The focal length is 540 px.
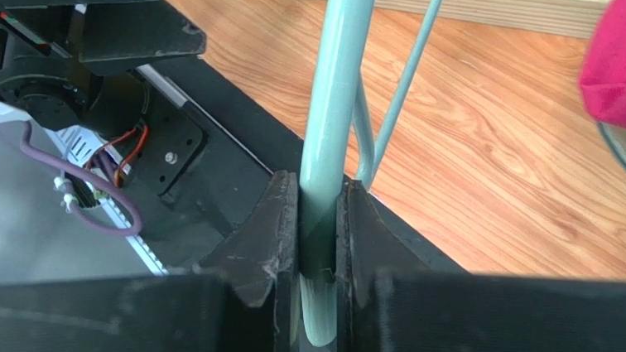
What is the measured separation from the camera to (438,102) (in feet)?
1.259

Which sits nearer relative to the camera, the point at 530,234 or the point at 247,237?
the point at 247,237

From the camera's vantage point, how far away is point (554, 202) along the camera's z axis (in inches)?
13.12

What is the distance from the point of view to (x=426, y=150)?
0.380 meters

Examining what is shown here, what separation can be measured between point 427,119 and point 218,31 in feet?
0.761

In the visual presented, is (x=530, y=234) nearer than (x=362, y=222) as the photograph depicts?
No

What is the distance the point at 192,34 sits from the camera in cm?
29.9

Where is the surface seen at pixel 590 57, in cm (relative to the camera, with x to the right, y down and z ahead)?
(13.4, -5.7, 25.0)

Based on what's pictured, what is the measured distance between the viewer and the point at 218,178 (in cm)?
45.5

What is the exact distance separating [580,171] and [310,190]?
264 millimetres

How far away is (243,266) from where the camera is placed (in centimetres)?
8.8

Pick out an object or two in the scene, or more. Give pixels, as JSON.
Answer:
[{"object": "pale green hanger", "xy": [349, 23]}]

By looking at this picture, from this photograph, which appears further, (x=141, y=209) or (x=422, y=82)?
(x=141, y=209)

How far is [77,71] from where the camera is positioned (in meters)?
0.404

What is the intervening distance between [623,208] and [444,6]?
0.590 ft

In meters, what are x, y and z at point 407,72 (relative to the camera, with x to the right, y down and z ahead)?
(0.071, -0.077, 0.390)

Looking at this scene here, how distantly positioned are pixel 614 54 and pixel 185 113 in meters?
0.353

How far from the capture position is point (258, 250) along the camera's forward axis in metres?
0.095
